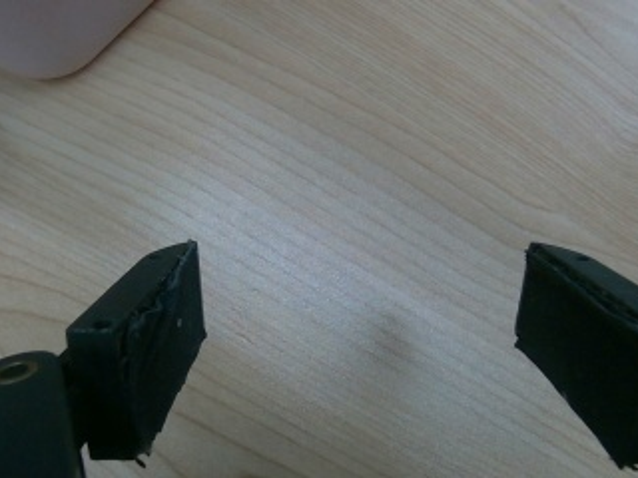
Q: Does the point at [98, 337] appear closer to the camera than the point at [288, 192] in this picture?
A: yes
Q: Does the point at [306, 44] appear closer to the camera than the pink box at [28, 32] in this picture?
A: no
Q: Checking: how far is the point at [206, 26] from my camera right now? Tell me briefly.
A: Looking through the camera, the point at [206, 26] is about 16.3 cm away.
Q: Quick check: how far is the point at [288, 192] from the pink box at [28, 32]? Tell me briefly.
A: The point at [288, 192] and the pink box at [28, 32] sit about 9.1 cm from each other.
Q: Give me the range from the camera to the point at [549, 90]. Tell me briefly.
A: Seen from the camera, the point at [549, 90] lies at a depth of 17.6 cm.
